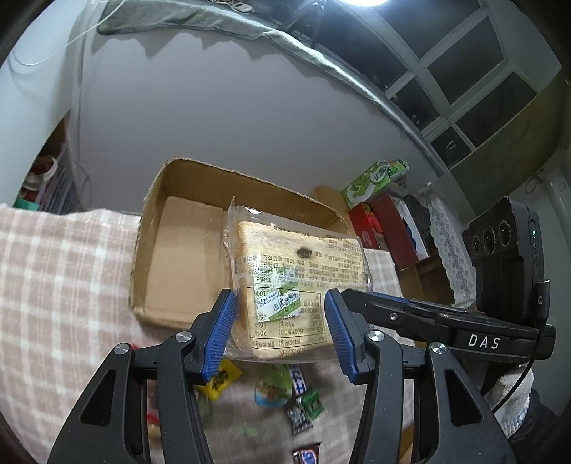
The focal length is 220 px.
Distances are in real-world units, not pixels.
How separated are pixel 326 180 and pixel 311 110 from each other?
14.51 inches

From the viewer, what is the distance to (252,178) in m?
0.26

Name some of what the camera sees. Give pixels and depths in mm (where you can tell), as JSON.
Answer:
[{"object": "open cardboard box", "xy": [171, 250], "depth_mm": 222}, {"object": "checked cloth", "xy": [64, 271]}]

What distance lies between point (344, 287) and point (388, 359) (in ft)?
0.26

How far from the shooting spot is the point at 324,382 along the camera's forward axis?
246 millimetres

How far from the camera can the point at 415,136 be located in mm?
717

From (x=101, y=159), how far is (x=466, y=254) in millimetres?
1771

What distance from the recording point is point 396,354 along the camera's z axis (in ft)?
0.21

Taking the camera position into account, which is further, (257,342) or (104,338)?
(104,338)

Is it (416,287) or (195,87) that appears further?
(416,287)

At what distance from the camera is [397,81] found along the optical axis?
3.708ft

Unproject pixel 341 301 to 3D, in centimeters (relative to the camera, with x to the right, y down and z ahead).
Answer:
(2.9, 3.1, 10.2)

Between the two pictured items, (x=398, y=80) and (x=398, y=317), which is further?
(x=398, y=80)

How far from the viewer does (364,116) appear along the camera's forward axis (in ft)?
1.99

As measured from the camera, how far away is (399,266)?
2.590 ft

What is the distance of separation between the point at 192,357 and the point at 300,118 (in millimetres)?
668

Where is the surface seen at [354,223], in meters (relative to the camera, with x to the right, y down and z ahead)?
(0.310, -0.056, 0.897)

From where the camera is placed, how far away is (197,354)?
6.8 cm
